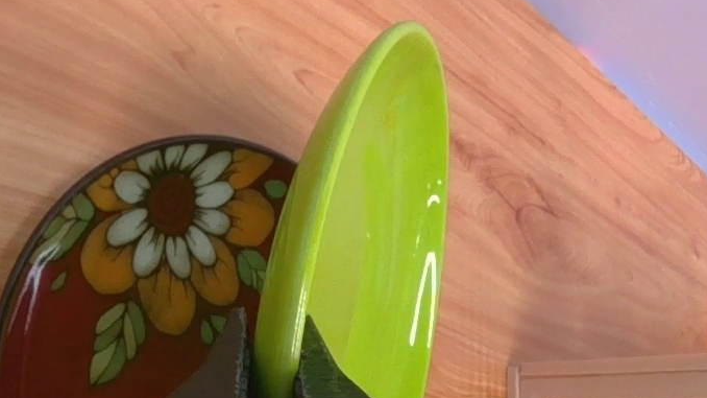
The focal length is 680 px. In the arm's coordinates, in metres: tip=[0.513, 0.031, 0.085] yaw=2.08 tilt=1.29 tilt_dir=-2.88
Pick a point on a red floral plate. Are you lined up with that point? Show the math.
Red floral plate: at (131, 284)
Going straight down, the gripper lands at: (133, 360)
Error right in the picture ≈ -0.003 m
Error up in the picture ≈ 0.021 m
Picture right, in the arm's axes = (cos(yaw), sin(yaw)) = (cos(2.08), sin(2.08)) = (-0.487, 0.873)
Picture up, in the arm's axes = (-sin(yaw), cos(yaw)) = (-0.873, -0.487)
Move = error right · picture right + error up · picture up = -0.003 · (-0.487, 0.873) + 0.021 · (-0.873, -0.487) = (-0.017, -0.013) m
Target = tip + move = (0.513, 0.031) + (-0.017, -0.013) = (0.496, 0.018) m
Length of the move = √((-0.017)² + (-0.013)²) = 0.021 m
Lined up (within 0.02 m)? 0.021 ≥ 0.02, so no
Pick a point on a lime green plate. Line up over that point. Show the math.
Lime green plate: at (366, 254)
Going straight down, the gripper lands at: (133, 360)
Error right in the picture ≈ 0.048 m
Error up in the picture ≈ 0.031 m
Picture right, in the arm's axes = (cos(yaw), sin(yaw)) = (cos(2.08), sin(2.08)) = (-0.487, 0.873)
Picture up, in the arm's axes = (-sin(yaw), cos(yaw)) = (-0.873, -0.487)
Move = error right · picture right + error up · picture up = 0.048 · (-0.487, 0.873) + 0.031 · (-0.873, -0.487) = (-0.050, 0.027) m
Target = tip + move = (0.513, 0.031) + (-0.050, 0.027) = (0.463, 0.058) m
Length of the move = √((-0.050)² + 0.027²) = 0.057 m
Already lined up (within 0.02 m)? 0.057 ≥ 0.02, so no
